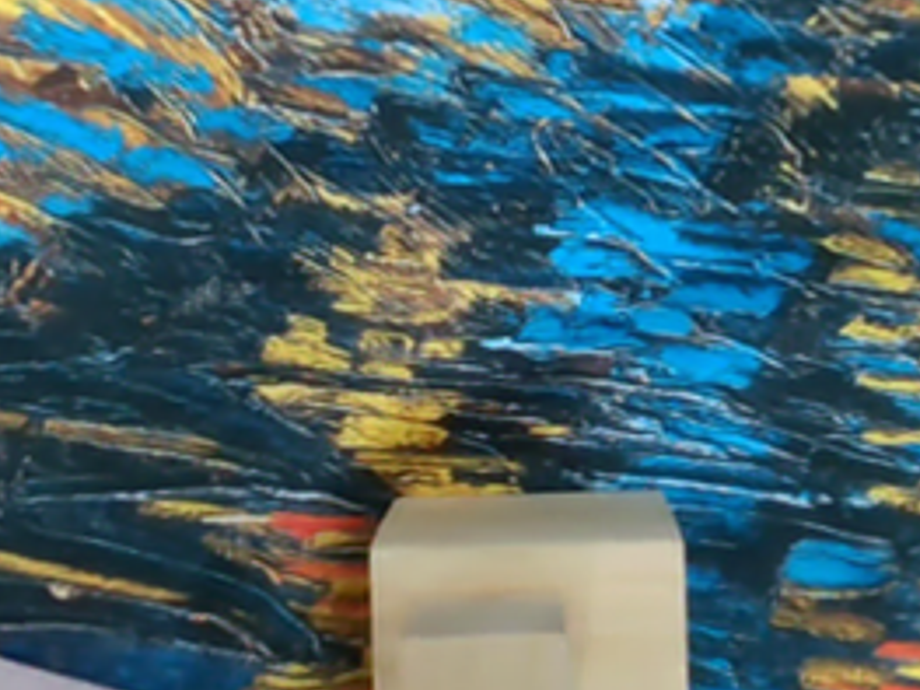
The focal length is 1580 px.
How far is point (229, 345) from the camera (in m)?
0.357
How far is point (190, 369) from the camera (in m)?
0.357
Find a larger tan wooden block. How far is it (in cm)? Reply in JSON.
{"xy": [526, 583], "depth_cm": 30.2}
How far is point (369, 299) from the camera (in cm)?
35.4
